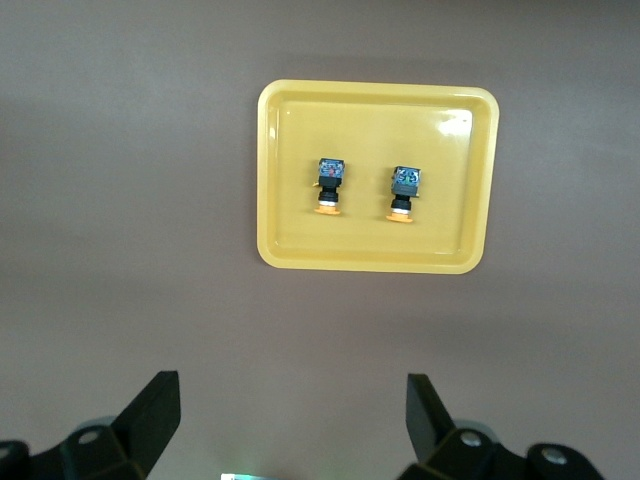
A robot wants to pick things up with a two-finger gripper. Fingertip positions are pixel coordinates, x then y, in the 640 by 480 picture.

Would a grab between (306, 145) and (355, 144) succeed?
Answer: No

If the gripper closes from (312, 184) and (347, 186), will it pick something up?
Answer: Yes

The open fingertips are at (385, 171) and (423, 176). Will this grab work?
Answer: Yes

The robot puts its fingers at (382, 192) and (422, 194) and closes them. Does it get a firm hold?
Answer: Yes

